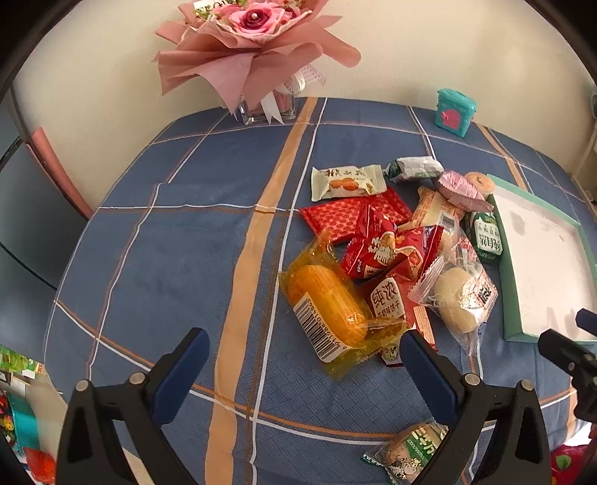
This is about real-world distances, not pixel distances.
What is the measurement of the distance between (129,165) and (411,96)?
71.1 cm

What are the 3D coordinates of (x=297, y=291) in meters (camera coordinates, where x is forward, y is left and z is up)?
(0.169, 0.003, -0.022)

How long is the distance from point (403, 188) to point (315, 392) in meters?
0.254

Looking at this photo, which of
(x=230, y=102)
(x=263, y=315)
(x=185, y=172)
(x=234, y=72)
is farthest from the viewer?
(x=185, y=172)

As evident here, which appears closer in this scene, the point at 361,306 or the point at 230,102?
the point at 361,306

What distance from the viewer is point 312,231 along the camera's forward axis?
24.2 centimetres

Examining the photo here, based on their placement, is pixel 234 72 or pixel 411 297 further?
pixel 234 72

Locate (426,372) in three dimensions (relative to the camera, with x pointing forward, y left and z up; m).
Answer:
(0.075, -0.050, -0.044)

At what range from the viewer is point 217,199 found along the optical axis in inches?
11.36

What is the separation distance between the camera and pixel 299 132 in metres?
0.356

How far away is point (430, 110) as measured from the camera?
402 millimetres

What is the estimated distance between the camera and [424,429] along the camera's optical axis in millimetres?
116

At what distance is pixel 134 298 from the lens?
0.223 meters

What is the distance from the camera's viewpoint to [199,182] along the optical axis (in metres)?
0.316

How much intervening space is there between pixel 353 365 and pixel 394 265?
8.2 cm

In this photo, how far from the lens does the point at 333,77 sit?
0.398m

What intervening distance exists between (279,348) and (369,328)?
0.261ft

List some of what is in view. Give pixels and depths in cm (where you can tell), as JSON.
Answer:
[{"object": "yellow corn packet", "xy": [328, 310], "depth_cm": 15.2}, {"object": "pink flower bouquet", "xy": [250, 49]}, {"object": "small green packet", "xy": [410, 448]}]
